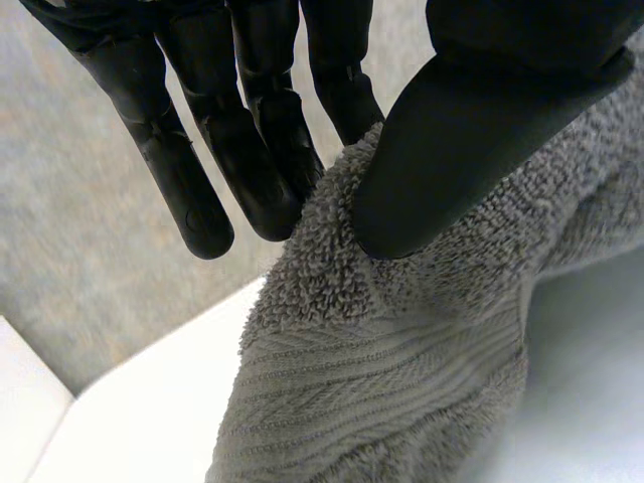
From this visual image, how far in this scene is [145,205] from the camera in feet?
2.103

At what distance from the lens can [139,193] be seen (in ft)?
2.085

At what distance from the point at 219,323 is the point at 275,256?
0.164m

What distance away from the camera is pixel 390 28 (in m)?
0.713

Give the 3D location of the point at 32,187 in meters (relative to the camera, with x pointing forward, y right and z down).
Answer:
(0.590, -0.438, -0.086)

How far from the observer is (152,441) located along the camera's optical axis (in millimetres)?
406

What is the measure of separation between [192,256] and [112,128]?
236 mm

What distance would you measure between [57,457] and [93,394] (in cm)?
13.3

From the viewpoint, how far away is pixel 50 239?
60.9 centimetres

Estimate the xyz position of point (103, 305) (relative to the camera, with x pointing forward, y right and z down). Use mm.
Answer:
(647, -362, 100)

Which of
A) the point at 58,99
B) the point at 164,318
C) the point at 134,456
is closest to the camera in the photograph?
the point at 134,456

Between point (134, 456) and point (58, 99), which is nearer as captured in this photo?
point (134, 456)

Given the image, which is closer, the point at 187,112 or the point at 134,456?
the point at 134,456

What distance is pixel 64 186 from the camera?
1.978 ft

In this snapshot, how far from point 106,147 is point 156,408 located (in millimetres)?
400

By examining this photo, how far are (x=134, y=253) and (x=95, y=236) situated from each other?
6.3 cm

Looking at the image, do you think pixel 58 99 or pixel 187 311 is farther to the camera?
pixel 187 311

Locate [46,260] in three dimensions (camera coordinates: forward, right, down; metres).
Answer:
(0.612, -0.432, 0.024)

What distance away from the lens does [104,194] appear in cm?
62.1

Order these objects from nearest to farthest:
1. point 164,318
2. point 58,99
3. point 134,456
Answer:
1. point 134,456
2. point 58,99
3. point 164,318

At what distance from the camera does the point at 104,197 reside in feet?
2.039

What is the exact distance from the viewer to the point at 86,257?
2.059ft

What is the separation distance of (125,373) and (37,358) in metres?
0.135
